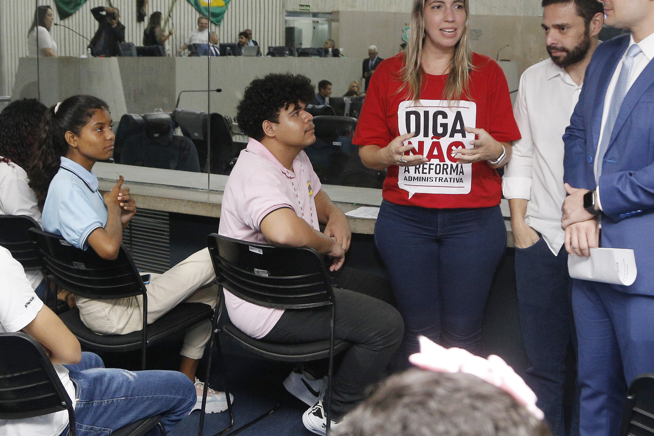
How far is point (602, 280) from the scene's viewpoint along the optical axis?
2.38m

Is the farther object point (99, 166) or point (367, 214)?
point (99, 166)

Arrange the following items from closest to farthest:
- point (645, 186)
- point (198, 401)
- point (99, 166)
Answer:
1. point (645, 186)
2. point (198, 401)
3. point (99, 166)

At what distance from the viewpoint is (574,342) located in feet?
10.8

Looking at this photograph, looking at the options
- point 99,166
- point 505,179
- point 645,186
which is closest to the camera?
point 645,186

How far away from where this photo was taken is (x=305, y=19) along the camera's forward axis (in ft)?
15.8

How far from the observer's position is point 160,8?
16.7 feet

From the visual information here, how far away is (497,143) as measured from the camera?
303 cm

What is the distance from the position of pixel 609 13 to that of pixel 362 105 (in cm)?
135

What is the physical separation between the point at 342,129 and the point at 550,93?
179 centimetres

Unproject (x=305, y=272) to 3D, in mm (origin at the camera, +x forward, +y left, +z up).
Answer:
(2894, 73, -188)

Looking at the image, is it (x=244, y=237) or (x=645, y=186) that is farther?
(x=244, y=237)

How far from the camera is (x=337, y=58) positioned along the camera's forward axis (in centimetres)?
473

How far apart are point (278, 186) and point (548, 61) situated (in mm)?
1081

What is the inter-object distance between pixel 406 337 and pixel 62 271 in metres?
1.36

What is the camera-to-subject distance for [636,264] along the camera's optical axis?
2.32 meters

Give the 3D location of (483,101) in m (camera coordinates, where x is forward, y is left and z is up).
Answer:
(3.09, -0.57, 0.43)

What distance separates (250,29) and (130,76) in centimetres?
88

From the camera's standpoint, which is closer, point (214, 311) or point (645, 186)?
point (645, 186)

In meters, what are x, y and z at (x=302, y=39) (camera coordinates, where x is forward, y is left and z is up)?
(4.81, 0.14, 1.02)

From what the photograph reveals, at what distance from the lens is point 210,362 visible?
129 inches

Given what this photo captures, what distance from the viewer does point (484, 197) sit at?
309 cm

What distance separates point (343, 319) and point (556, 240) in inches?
31.4
